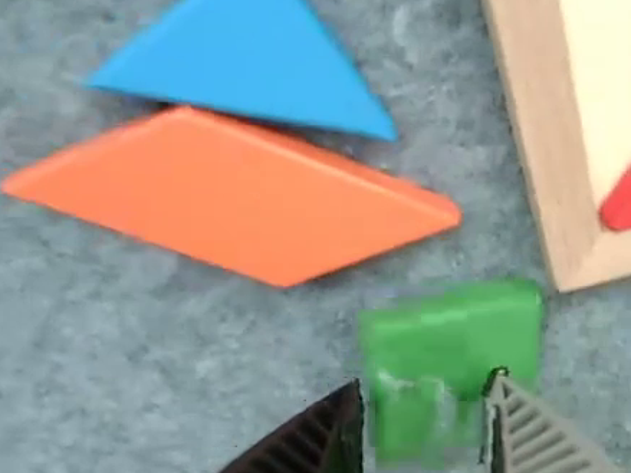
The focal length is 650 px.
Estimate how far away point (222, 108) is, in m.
0.099
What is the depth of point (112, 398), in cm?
14.0
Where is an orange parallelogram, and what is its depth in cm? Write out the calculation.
Location: (236, 194)
Edges: (210, 262), (256, 127)
Apparent size = sqrt((256 - 210)^2 + (262 - 127)^2) = 143 px
True size ≈ 2.5 cm
Depth = focal length * true size / apparent size = 650 * 2.5 / 143 = 11.4 cm
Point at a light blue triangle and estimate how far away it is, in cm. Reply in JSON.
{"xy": [243, 49], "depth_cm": 9.4}
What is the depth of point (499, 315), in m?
0.120
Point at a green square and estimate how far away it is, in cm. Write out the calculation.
Location: (431, 348)
Edges: (368, 382), (539, 359)
Apparent size = sqrt((539 - 368)^2 + (382 - 359)^2) = 173 px
True size ≈ 3.3 cm
Depth = focal length * true size / apparent size = 650 * 3.3 / 173 = 12.4 cm
